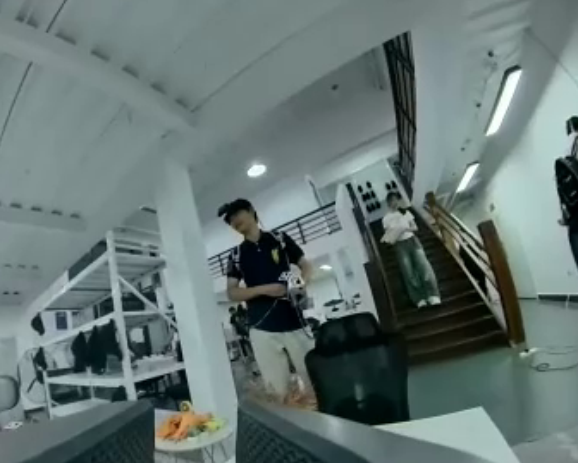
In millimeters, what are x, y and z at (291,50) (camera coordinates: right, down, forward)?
(82, -1171, 1613)

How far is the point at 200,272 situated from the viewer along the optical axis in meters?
1.70

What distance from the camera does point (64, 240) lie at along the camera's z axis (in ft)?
8.09

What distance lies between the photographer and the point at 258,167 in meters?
6.39

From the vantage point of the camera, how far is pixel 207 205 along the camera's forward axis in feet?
22.73

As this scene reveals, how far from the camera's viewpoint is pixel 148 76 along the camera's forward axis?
4.600 ft

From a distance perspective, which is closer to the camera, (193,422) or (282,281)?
(193,422)

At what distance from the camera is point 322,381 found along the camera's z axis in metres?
1.22

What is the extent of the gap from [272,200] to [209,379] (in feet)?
20.37

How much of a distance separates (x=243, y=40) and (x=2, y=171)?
6.879 feet

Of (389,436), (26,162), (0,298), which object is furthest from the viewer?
(0,298)

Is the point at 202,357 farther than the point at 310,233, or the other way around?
the point at 310,233

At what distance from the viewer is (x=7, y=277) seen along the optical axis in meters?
2.52

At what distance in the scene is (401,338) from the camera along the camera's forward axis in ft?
3.90

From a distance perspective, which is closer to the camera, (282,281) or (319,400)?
(319,400)

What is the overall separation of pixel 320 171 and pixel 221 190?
2.79 m

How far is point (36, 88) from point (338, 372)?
7.722 ft

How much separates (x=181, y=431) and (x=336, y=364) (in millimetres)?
871

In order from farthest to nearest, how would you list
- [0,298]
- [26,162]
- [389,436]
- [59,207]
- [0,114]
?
[0,298], [59,207], [26,162], [0,114], [389,436]

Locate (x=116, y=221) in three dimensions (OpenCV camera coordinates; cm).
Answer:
(-173.0, -15.7, 226.0)

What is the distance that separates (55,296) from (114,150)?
144.1 centimetres

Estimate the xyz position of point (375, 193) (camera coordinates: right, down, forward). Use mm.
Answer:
(2291, -1001, 7176)

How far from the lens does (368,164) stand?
290.79 inches
